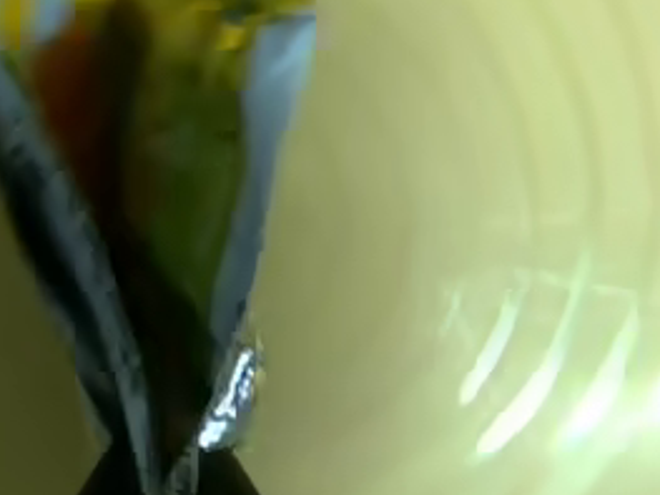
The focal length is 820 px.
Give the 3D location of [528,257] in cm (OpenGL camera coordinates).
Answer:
(2.3, -0.1, -10.4)

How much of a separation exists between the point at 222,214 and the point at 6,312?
29mm

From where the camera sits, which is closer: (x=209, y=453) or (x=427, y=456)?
(x=209, y=453)

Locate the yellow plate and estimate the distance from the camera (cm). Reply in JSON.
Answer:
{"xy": [608, 106], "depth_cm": 10.1}

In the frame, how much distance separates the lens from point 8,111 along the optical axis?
0.083m

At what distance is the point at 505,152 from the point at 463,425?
34 millimetres

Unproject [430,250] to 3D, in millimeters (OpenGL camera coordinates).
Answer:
(11, 0, -103)

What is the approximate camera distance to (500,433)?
10.9 cm

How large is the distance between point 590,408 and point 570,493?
0.45 inches

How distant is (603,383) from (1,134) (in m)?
0.077

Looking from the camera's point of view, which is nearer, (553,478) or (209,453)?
(209,453)

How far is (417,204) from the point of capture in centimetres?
10.1

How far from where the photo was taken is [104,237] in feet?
0.288

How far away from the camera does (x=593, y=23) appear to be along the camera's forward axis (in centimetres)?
9.8

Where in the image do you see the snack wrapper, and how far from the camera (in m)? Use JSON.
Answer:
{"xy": [116, 106], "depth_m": 0.085}

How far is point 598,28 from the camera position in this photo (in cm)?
9.8

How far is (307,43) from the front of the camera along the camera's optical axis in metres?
0.091

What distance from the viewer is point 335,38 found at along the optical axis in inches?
3.71
